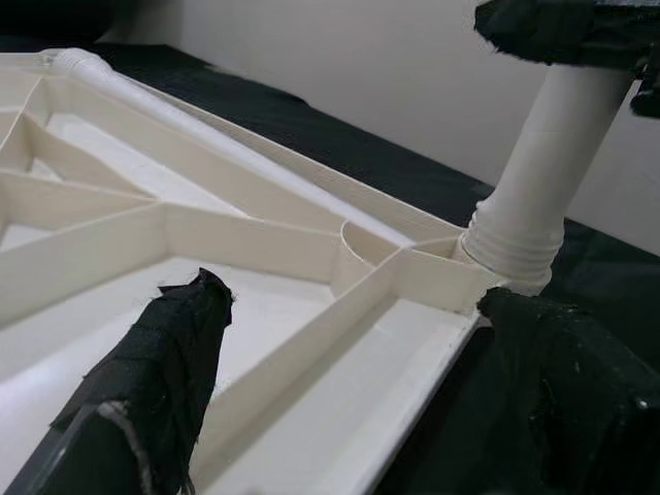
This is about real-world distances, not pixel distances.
### How far off is the spot at (x=414, y=220) from the spot at (x=83, y=78)?
About 34 centimetres apart.

### Tell me the distance from the viewpoint to the spot at (x=548, y=310).
Looks like 8 centimetres.

### i need the depth for the spot at (x=83, y=78)
It's roughly 40 centimetres from the lens.

### From the spot at (x=128, y=359), how far is the spot at (x=414, y=369)?
About 18 centimetres.

